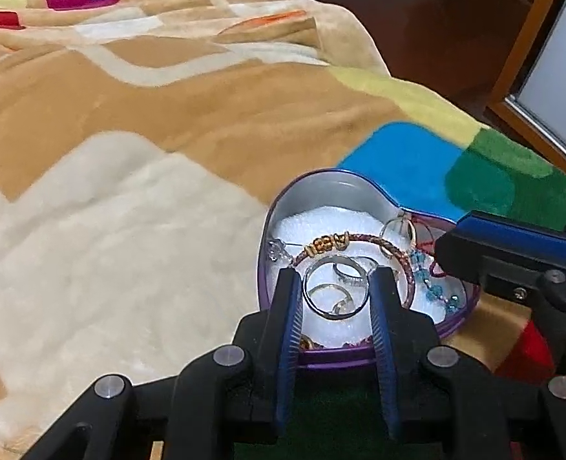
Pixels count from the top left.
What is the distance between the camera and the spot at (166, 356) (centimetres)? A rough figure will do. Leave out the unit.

16

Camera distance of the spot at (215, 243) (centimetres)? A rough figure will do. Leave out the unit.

20

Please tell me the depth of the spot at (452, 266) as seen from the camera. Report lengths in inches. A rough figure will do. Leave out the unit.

5

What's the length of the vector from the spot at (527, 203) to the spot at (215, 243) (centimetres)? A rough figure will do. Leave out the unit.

19

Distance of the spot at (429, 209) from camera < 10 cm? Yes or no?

no

